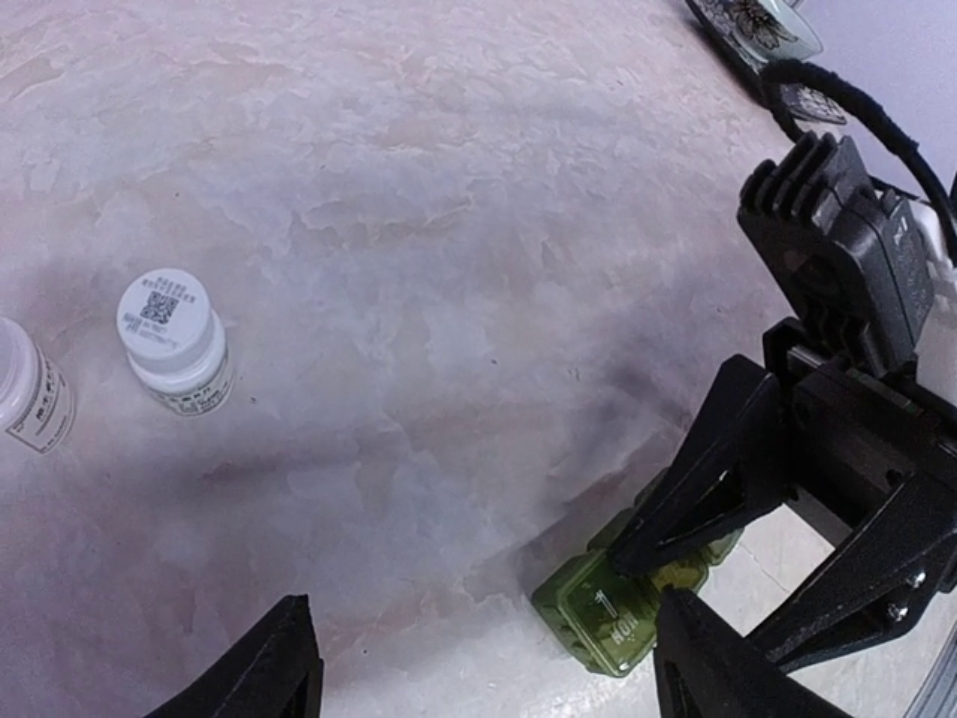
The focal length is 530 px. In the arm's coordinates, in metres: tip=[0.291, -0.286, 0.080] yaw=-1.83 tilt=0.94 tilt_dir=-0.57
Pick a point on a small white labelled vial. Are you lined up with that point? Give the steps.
Small white labelled vial: pixel (168, 322)
Spot straight below the gripper: (400, 606)
Offset right in the image ≈ -0.073 m
Offset up in the image ≈ 0.064 m
Image right, in the arm's axes = (cos(yaw), sin(yaw)) = (cos(-1.83), sin(-1.83)) = (-0.256, -0.967)
Image up, in the arm's axes = (-sin(yaw), cos(yaw)) = (0.967, -0.256)
Move = offset right * image right + offset up * image up = -0.073 * (-0.256, -0.967) + 0.064 * (0.967, -0.256) = (0.081, 0.054) m
Target = tip + move = (0.291, -0.286) + (0.081, 0.054) = (0.372, -0.232) m
Distance to move = sqrt(0.081^2 + 0.054^2) = 0.097 m
Lined up (within 0.02 m)? 0.097 >= 0.02, so no
